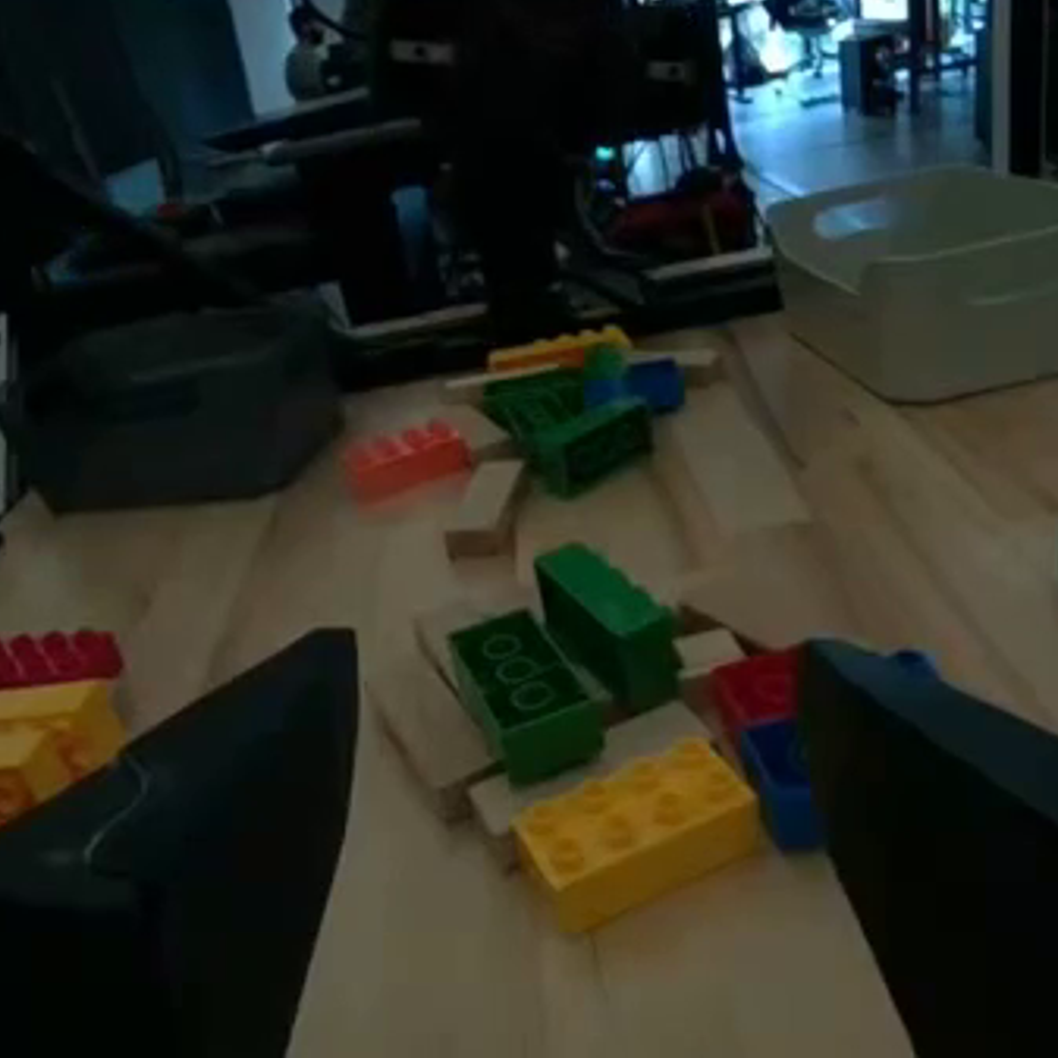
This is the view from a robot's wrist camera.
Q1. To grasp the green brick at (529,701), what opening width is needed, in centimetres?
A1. about 3.5 cm

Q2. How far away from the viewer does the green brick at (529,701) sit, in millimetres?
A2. about 316 mm

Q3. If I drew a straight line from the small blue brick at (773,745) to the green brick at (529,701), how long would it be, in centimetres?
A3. about 7.4 cm

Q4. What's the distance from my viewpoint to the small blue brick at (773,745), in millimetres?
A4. about 297 mm

